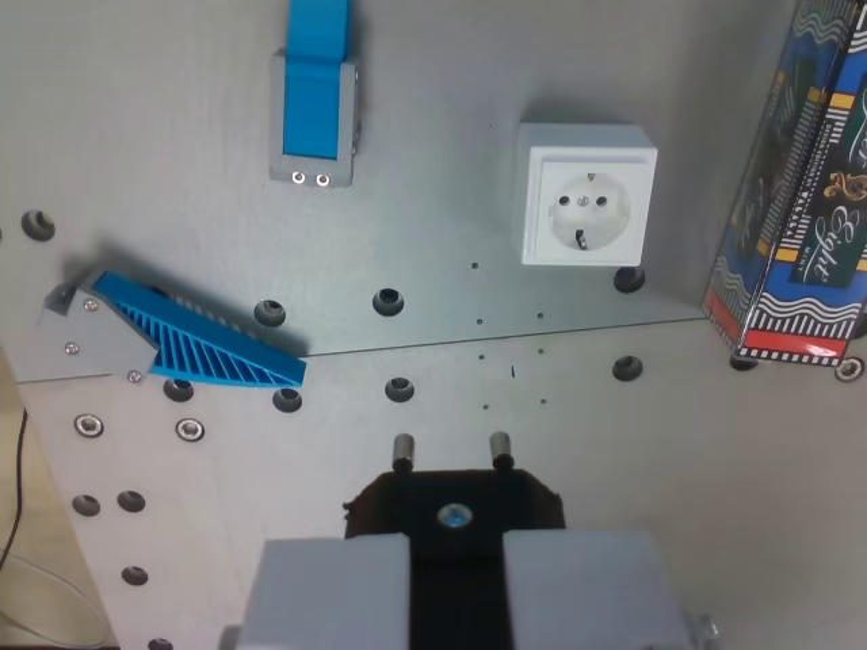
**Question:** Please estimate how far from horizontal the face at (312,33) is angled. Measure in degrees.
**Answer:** 10°

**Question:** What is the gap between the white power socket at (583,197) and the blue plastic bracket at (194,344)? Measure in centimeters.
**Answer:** 15 centimeters

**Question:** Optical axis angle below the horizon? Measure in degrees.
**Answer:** 63°

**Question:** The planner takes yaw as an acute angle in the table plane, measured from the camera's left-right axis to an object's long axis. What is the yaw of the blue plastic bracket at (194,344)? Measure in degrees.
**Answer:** 29°

